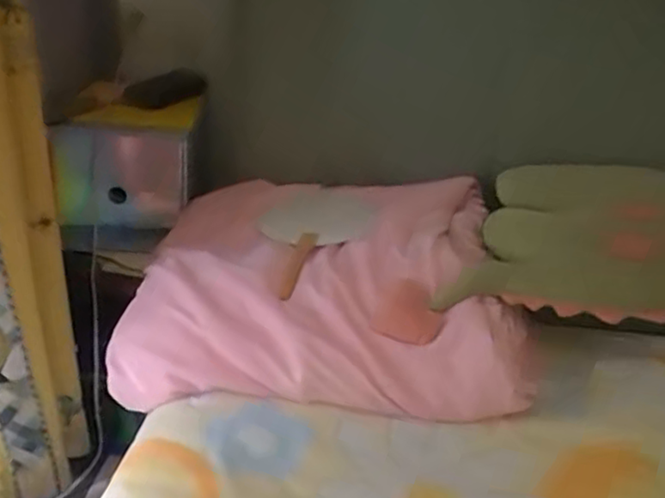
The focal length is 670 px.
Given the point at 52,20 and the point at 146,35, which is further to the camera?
the point at 146,35

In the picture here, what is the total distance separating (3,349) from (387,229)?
0.602 metres

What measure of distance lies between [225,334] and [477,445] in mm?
338

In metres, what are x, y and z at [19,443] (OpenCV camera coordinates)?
(-0.516, 0.321, 1.101)

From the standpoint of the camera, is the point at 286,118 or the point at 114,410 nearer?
the point at 286,118

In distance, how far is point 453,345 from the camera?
81.8 cm

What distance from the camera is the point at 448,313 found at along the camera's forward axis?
84.7cm

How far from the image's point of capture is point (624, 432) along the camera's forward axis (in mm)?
817

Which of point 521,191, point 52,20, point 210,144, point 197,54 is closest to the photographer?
point 521,191

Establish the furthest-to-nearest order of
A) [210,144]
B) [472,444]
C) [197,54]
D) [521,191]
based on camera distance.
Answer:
1. [210,144]
2. [197,54]
3. [521,191]
4. [472,444]

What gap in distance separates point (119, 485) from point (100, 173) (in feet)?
2.139

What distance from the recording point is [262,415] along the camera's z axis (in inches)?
30.76

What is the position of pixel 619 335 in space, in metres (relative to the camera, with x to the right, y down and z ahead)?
(0.417, 0.125, 0.968)

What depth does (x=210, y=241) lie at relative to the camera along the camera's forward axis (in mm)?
1069

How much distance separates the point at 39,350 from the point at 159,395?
1.090 ft

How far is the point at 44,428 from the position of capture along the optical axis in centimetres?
110.5

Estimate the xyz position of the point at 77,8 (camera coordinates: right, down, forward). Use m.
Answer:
(-0.432, -0.409, 1.133)

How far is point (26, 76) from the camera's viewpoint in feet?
3.098

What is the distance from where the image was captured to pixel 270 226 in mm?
1063

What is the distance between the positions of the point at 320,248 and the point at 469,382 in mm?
303

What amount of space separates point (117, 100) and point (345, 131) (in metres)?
0.471

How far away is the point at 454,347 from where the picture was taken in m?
0.819

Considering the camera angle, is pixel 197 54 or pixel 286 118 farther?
pixel 197 54
